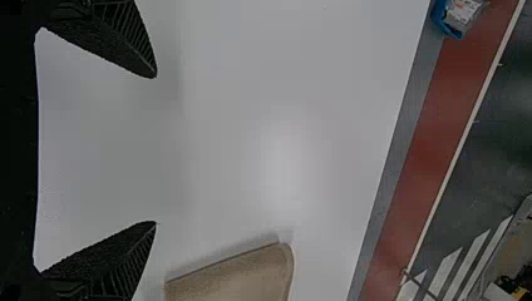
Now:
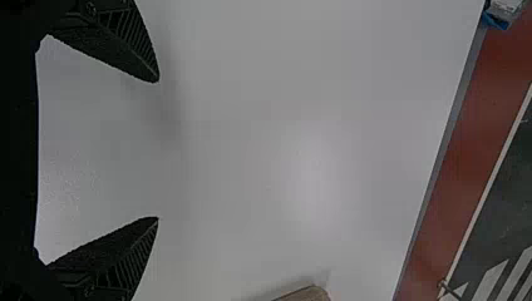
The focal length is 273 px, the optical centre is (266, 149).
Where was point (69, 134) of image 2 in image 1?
[65, 143]
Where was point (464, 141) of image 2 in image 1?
[425, 139]
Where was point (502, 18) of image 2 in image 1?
[457, 28]
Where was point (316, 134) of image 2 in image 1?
[281, 140]
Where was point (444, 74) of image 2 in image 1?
[391, 88]
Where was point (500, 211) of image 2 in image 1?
[455, 203]
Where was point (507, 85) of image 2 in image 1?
[461, 89]
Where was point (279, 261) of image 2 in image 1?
[249, 251]
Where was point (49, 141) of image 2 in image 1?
[47, 149]
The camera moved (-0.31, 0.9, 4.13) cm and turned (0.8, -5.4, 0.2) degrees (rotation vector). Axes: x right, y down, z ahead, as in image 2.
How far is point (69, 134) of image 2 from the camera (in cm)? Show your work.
Same point in image 1: (65, 143)
Lens distortion: small
Corrected for the turn = (65, 143) rotated by (-0.8, 5.4, -0.2) degrees = (102, 148)
Disparity in x = 102 − 69 = 33 px
Pixels from centre = 102 − 266 = -164 px
Depth = (focal length × move right − pixels from centre × move ahead) ÷ disparity = (273 × (-0.31) − (-164) × 4.13) ÷ 33 = (-84.63 − (-677.32)) ÷ 33 = 592.69 ÷ 33 = 18.0 cm
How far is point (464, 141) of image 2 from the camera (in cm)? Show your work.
Same point in image 1: (425, 139)
Lens distortion: small
Corrected for the turn = (425, 139) rotated by (-0.8, 5.4, -0.2) degrees = (461, 142)
Disparity in x = 461 − 464 = -3 px, too small to triangulate
Depth by eye ≈ 197.7 cm
